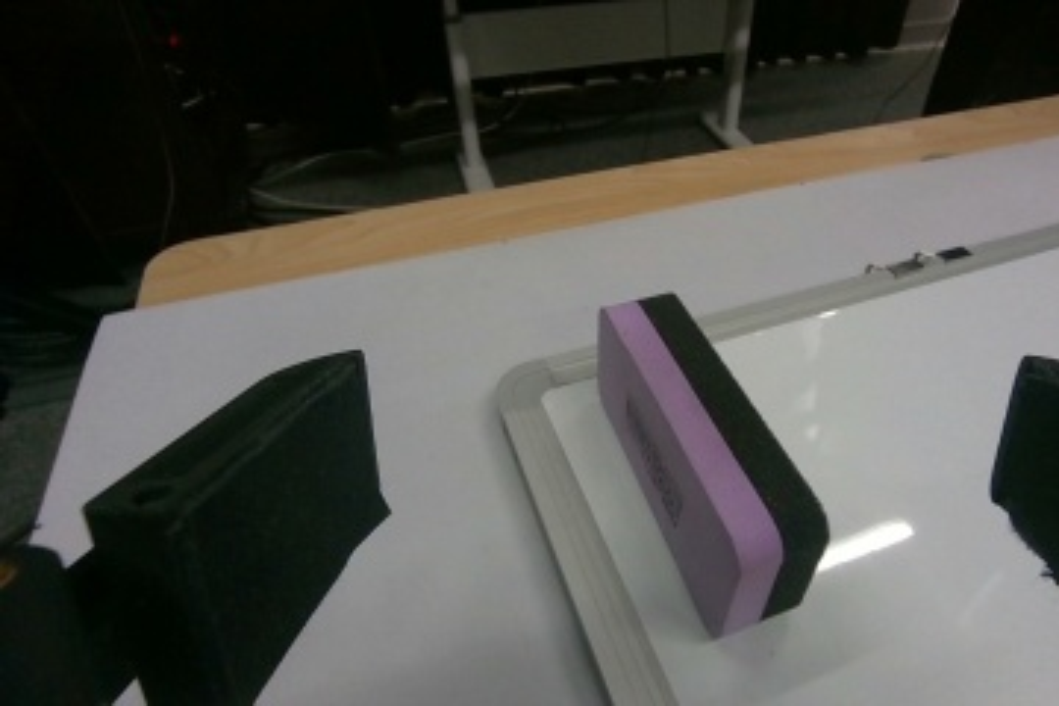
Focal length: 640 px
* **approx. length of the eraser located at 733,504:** 10.8 cm
